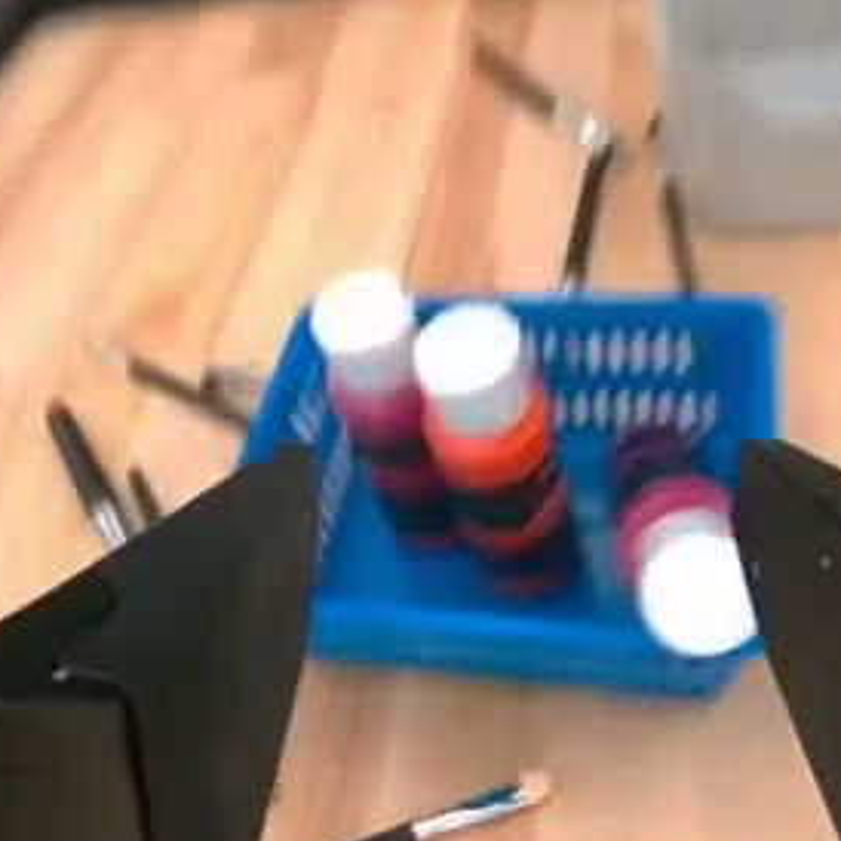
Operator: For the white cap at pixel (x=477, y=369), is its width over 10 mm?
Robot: Yes
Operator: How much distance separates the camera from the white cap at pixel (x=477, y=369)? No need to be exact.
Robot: 24 cm
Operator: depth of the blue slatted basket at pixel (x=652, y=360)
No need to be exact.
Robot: 32 cm
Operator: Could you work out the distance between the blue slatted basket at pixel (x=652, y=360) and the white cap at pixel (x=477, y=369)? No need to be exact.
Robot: 10 cm
